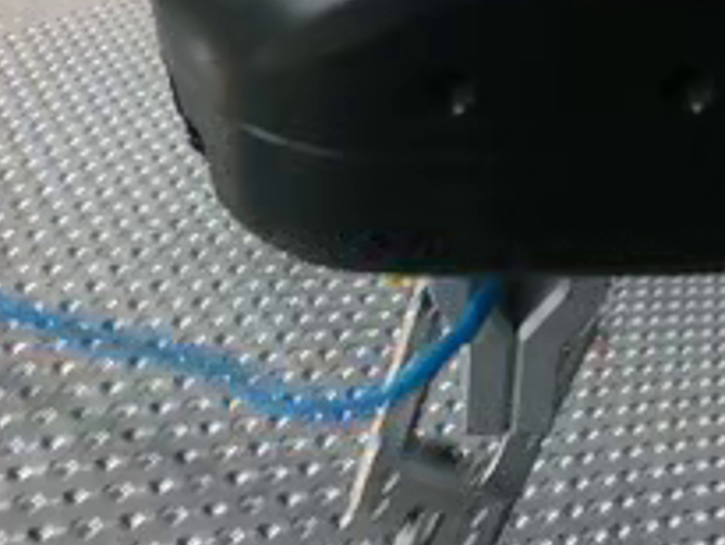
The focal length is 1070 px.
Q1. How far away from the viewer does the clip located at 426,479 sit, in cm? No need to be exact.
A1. 22 centimeters.

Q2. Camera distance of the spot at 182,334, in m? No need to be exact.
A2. 0.45 meters.

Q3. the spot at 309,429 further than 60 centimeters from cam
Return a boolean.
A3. False

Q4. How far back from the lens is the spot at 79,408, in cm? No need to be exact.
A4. 40 centimeters.

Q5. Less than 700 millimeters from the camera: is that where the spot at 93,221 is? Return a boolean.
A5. True

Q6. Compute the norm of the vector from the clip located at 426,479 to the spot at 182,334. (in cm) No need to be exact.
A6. 25 centimeters.

